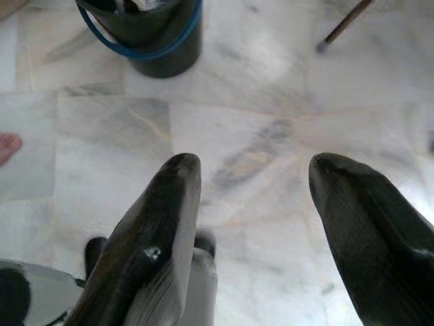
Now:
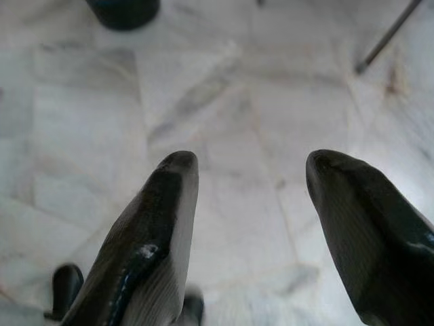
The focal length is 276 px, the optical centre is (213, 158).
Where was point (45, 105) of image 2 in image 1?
[67, 162]
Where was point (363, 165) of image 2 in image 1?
on the gripper
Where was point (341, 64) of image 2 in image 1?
[413, 139]
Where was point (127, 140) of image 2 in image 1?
hidden
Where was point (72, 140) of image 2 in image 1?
[94, 207]
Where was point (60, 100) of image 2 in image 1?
[82, 157]
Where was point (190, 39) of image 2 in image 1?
[234, 93]
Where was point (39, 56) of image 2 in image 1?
[63, 102]
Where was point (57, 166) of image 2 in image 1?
[76, 236]
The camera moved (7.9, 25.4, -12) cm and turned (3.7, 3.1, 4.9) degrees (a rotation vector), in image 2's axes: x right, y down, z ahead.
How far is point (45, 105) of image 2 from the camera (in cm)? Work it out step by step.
In image 1: (67, 162)
Lens distortion: small
Without the rotation = (67, 162) rotated by (-3.7, -3.1, -4.9) degrees = (48, 194)
Disparity in y = 194 - 105 = 89 px
Pixels from centre = 194 - 158 = 36 px
Depth = (focal length · move down - pixels from centre · move ahead) / disparity = (276 · 25.4 - 36 · (-12)) / 89 = (7010.4 - (-432)) / 89 = 7442.4 / 89 = 83.6 cm
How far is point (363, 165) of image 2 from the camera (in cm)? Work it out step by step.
In image 1: it moves with the camera, so can't triangulate
Depth by eye ≈ 7.5 cm
